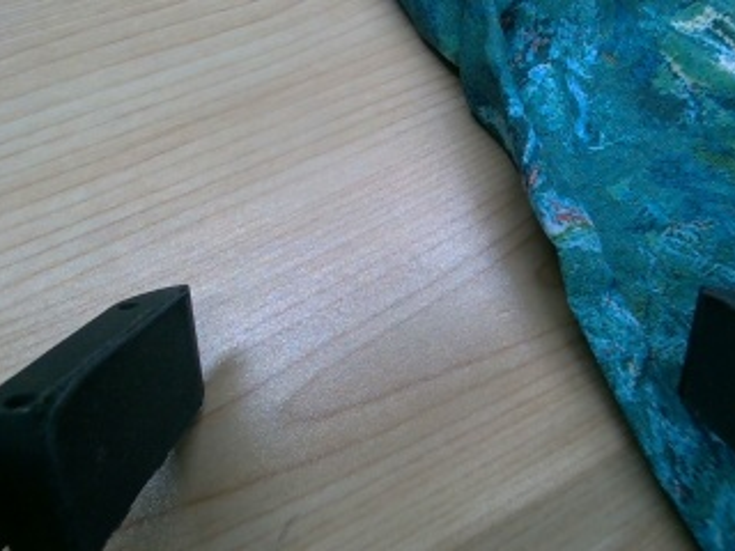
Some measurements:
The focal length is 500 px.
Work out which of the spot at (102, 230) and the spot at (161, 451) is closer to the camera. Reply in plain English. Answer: Of the spot at (102, 230) and the spot at (161, 451), the shallower in depth is the spot at (161, 451).
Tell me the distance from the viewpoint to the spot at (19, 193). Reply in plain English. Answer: Along the camera's viewing axis, the spot at (19, 193) is 12.1 cm out.
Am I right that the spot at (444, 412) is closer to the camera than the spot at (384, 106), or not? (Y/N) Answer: Y
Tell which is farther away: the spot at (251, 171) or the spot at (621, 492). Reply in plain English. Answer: Seen from the camera, of the spot at (251, 171) and the spot at (621, 492) the further one is the spot at (251, 171).
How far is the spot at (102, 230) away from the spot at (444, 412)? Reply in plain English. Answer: distance from the spot at (102, 230) to the spot at (444, 412) is roughly 8.6 cm
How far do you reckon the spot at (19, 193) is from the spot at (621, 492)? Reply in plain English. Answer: The segment joining the spot at (19, 193) and the spot at (621, 492) has a length of 14.4 cm.
